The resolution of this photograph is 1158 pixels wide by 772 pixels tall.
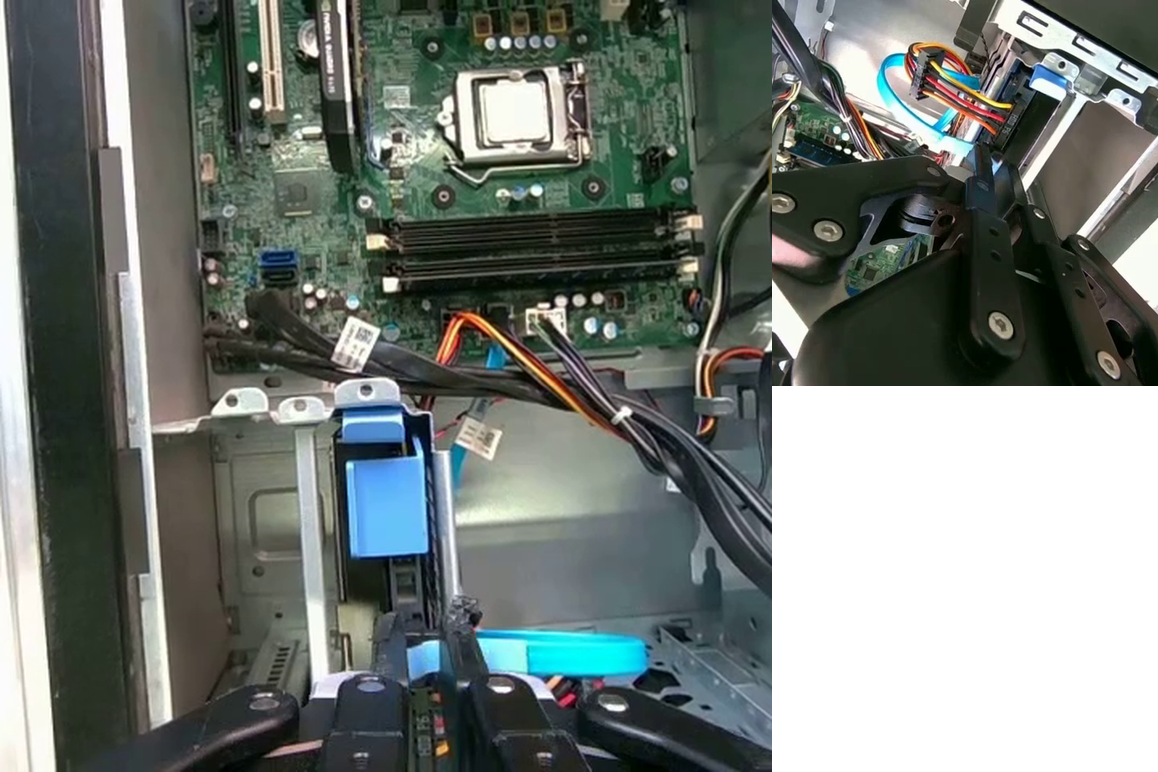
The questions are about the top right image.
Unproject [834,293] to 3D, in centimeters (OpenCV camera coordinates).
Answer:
(-2.9, 2.2, 7.0)

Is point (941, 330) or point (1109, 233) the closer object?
point (941, 330)

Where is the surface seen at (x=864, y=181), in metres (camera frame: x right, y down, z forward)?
(-0.028, -0.003, 0.090)

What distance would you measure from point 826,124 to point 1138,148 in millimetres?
271

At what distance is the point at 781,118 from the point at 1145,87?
1.034ft

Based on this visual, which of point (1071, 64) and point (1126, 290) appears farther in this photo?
point (1071, 64)

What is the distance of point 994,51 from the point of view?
23.4 centimetres

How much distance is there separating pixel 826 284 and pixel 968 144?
11.9cm

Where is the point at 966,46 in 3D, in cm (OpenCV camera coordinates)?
(0.1, -5.9, 12.8)

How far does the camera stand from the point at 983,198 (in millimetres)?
109

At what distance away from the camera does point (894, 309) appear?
66mm

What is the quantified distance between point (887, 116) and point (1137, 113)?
0.770ft

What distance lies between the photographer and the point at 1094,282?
104mm

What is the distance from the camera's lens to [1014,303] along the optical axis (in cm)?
7.1

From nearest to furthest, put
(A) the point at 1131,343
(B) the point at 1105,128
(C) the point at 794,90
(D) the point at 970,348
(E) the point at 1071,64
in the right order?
(D) the point at 970,348 < (A) the point at 1131,343 < (E) the point at 1071,64 < (B) the point at 1105,128 < (C) the point at 794,90

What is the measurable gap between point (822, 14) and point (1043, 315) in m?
0.242

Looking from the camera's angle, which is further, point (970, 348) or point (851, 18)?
point (851, 18)

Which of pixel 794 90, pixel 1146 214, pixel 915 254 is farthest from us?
pixel 915 254

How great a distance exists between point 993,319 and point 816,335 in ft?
0.110

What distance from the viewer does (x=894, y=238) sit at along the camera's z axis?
4.24 inches

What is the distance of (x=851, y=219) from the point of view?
7.6 cm

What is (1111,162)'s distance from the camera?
20.8 centimetres

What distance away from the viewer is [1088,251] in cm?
11.6
